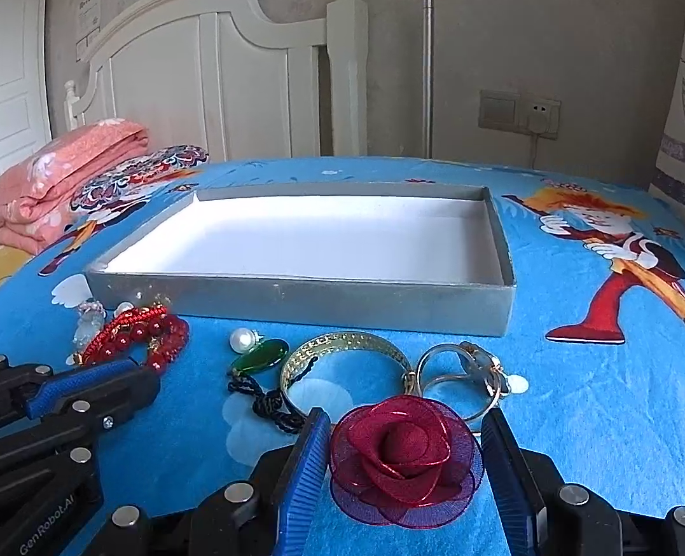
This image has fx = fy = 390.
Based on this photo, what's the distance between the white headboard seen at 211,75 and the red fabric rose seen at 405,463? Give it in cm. Approximately 120.6 centimeters.
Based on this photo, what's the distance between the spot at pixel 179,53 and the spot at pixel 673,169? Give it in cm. Approximately 131.7 centimeters.
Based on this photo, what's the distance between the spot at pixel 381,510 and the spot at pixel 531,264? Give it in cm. Approximately 23.4 centimeters.
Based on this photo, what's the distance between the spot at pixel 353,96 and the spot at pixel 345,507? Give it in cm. Approximately 89.3 centimeters.
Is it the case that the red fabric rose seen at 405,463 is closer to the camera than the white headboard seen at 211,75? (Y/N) Y
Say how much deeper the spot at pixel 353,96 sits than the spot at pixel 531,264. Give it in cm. 57.7 centimeters more distance.
